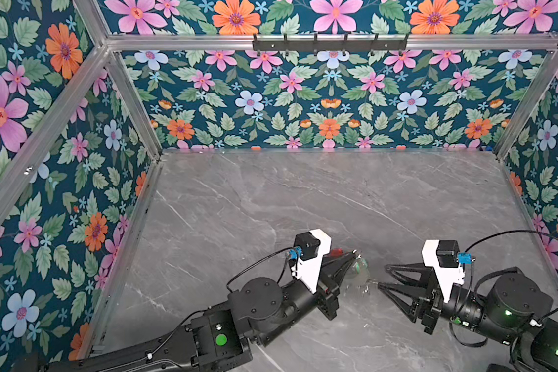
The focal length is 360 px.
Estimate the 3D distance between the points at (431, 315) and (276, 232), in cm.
57.2
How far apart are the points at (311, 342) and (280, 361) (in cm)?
8.1
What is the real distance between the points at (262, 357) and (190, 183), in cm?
58.5
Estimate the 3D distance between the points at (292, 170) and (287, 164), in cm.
3.0
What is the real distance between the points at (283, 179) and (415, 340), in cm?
59.4
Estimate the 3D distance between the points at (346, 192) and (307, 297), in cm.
60.3
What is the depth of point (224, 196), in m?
1.11
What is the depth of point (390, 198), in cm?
111.7
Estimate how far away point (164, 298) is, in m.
0.92
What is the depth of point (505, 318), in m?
0.49
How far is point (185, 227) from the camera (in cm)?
104.6
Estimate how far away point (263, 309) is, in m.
0.47
